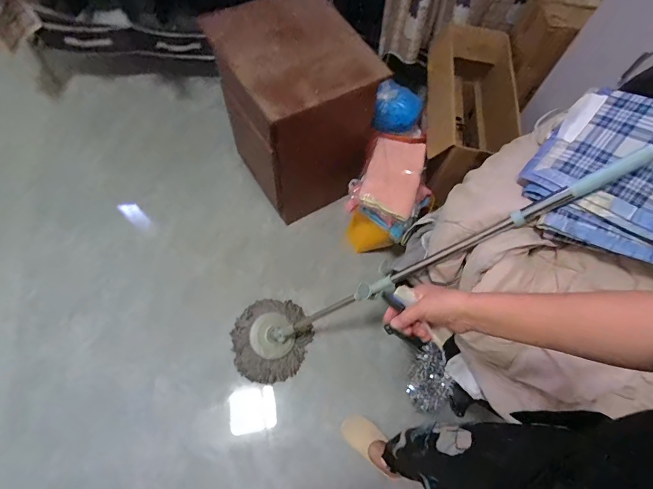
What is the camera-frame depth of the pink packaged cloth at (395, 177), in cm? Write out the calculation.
Edges: (416, 142), (398, 220)
True size across the view ≈ 28.1 cm
Size in the image = √((416 − 398)² + (220 − 142)²) = 80 px
Focal length ≈ 360 px
Distance from the camera = focal length × true size / size in the image = 360 × 28.1 / 80 = 126.5 cm
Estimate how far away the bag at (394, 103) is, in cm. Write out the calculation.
Edges: (392, 79), (392, 134)
True size across the view ≈ 20.6 cm
Size in the image = 134 − 79 = 55 px
Distance from the camera = focal length × true size / size in the image = 360 × 20.6 / 55 = 134.8 cm
